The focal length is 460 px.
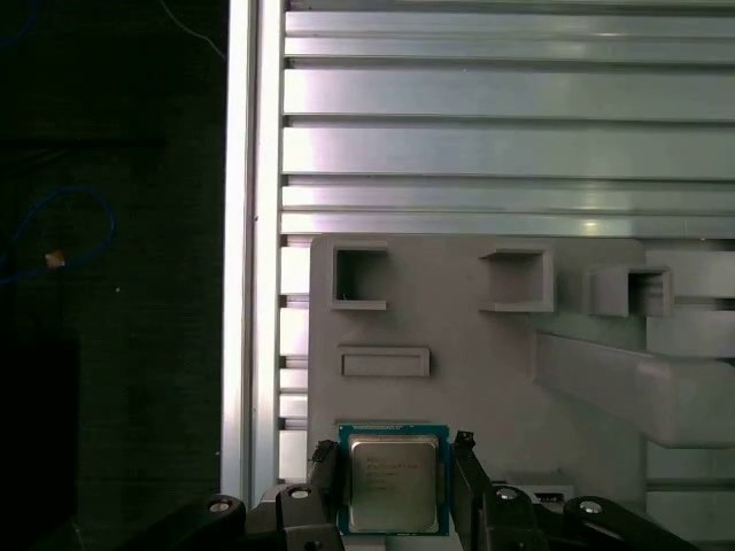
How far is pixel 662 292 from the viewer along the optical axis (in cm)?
25.7

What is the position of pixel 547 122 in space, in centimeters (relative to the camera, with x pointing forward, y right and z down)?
(30.4, 12.2, -10.7)

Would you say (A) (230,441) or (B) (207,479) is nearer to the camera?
(A) (230,441)

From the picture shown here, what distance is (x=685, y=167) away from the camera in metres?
0.303

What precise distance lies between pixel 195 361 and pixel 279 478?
0.929 metres

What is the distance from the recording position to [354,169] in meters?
0.302

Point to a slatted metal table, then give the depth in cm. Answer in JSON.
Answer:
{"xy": [505, 149], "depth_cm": 30.3}

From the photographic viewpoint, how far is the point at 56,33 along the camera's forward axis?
1.177m

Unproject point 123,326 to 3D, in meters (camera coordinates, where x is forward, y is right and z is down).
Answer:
(1.146, -0.615, 0.113)

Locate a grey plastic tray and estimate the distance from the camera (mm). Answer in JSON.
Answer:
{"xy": [461, 344], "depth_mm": 292}

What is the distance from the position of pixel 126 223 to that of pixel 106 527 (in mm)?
770

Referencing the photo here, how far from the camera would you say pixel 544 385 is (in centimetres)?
27.7

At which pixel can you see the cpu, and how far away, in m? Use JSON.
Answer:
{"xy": [394, 481], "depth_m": 0.149}

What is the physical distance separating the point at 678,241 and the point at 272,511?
31.3 cm

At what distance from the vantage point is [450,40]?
0.305 m

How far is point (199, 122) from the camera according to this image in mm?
1163

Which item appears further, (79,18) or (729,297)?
(79,18)

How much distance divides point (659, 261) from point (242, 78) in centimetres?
30.4

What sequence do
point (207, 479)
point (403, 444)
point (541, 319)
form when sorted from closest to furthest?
point (403, 444)
point (541, 319)
point (207, 479)

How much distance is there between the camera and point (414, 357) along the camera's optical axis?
0.923 ft
